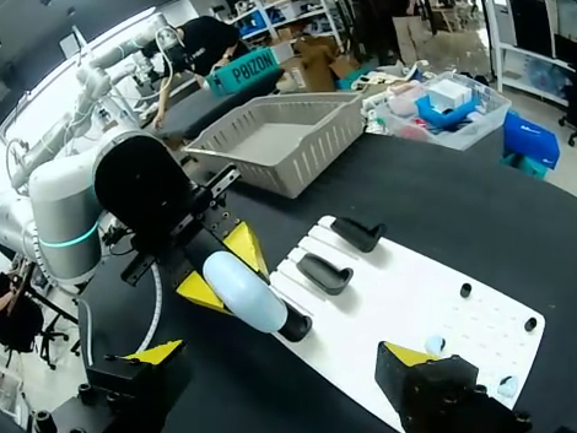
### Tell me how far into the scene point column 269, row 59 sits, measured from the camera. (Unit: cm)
Roughly 128.5 cm.

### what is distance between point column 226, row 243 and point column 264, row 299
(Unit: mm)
I get 52 mm.

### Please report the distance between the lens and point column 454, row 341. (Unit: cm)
17.4 cm or so.

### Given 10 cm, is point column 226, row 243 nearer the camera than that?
No.

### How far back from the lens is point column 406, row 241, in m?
0.278 m, roughly.

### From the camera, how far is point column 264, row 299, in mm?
The depth is 127 mm.

